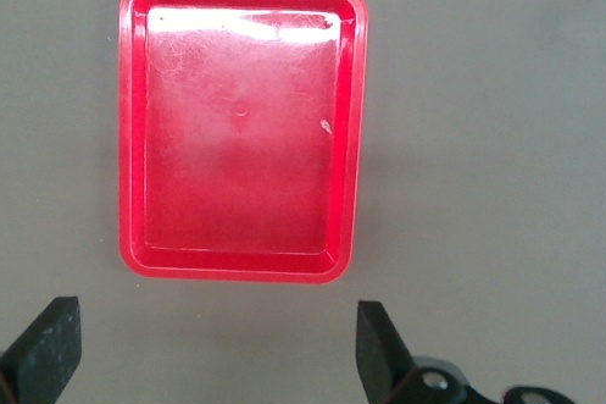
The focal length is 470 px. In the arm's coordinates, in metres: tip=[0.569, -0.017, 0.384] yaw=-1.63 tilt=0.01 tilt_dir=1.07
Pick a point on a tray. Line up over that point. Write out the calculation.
Tray: at (134, 138)
Going straight down, the gripper lands at: (246, 153)
Offset right in the picture ~ -0.123 m
Offset up in the picture ~ 0.021 m
Picture right, in the arm's axes = (cos(yaw), sin(yaw)) = (cos(-1.63), sin(-1.63)) = (-0.059, -0.998)
Picture up, in the arm's axes = (-sin(yaw), cos(yaw)) = (0.998, -0.059)
Move = offset right * picture right + offset up * picture up = -0.123 * (-0.059, -0.998) + 0.021 * (0.998, -0.059) = (0.028, 0.122) m
Target = tip + move = (0.569, -0.017) + (0.028, 0.122) = (0.597, 0.105) m
Length of the move = sqrt(0.028**2 + 0.122**2) = 0.125 m
Lined up before moving (within 0.02 m)? 0.125 >= 0.02, so no
